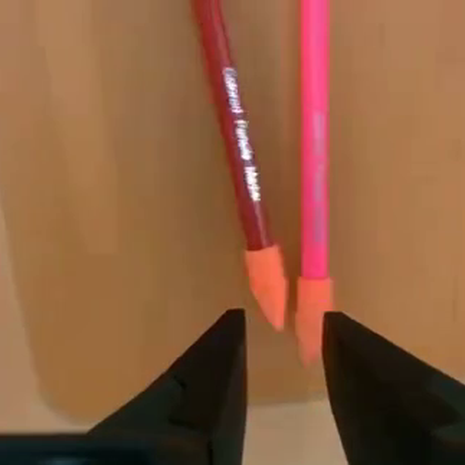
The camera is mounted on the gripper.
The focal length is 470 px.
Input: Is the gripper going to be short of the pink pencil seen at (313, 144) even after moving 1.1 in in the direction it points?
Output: yep
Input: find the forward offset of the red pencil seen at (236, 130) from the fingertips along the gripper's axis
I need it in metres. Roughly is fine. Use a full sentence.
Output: Along where the gripper points, the separation between its tips and the red pencil seen at (236, 130) is 0.04 m.
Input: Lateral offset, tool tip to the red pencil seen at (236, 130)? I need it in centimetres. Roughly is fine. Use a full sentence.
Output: The left/right displacement of the red pencil seen at (236, 130) relative to the tool tip is 1 cm left.
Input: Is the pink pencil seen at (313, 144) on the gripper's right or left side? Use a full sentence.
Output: Horizontally, the pink pencil seen at (313, 144) is offset from the gripper to the right.
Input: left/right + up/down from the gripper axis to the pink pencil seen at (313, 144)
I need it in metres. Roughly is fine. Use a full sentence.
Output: To center the pink pencil seen at (313, 144) on the tool axis, the gripper moves 0.01 m right and 0.04 m up.
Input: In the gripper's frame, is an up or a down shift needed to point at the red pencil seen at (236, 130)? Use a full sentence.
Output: In the gripper frame, the vertical direction toward the red pencil seen at (236, 130) is up.
